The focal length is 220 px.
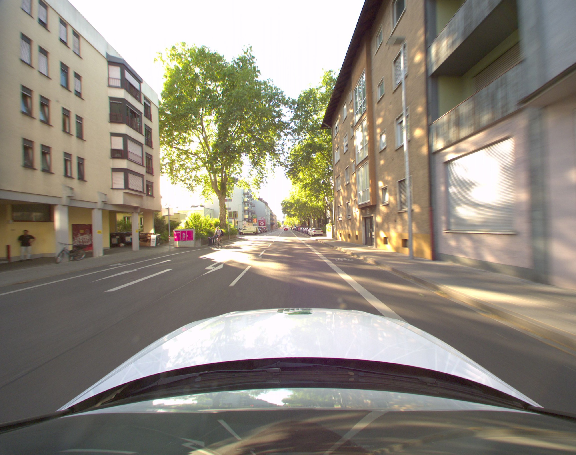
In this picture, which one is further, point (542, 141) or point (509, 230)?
point (509, 230)

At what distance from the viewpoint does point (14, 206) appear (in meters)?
12.7

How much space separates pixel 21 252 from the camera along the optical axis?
13.0 m

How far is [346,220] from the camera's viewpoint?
757 inches

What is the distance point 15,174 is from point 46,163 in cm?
212

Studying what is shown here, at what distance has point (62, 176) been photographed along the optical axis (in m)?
12.6

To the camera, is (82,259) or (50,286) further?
(82,259)

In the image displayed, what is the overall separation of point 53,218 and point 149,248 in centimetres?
663

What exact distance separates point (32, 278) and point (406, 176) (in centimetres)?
1503

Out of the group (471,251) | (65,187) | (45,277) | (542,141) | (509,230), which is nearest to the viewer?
(542,141)

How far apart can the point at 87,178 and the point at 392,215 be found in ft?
62.4

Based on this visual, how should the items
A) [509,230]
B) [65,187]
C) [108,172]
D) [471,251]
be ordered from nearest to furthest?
[509,230] < [471,251] < [65,187] < [108,172]

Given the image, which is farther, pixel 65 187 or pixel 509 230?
pixel 65 187

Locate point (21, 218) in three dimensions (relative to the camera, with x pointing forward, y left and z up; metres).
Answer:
(13.02, 16.35, 0.45)

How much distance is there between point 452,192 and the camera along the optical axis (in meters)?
7.20

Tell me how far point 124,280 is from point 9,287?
3.76m

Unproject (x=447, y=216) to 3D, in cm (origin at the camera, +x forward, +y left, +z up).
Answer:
(745, -539, 32)

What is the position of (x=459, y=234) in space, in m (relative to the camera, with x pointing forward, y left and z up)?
(6.87, -5.35, -0.27)

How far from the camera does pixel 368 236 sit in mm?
14469

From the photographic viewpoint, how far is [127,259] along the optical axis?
1344 centimetres

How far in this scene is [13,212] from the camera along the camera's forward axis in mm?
12691

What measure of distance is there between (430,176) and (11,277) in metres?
16.6

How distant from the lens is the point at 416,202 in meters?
8.92
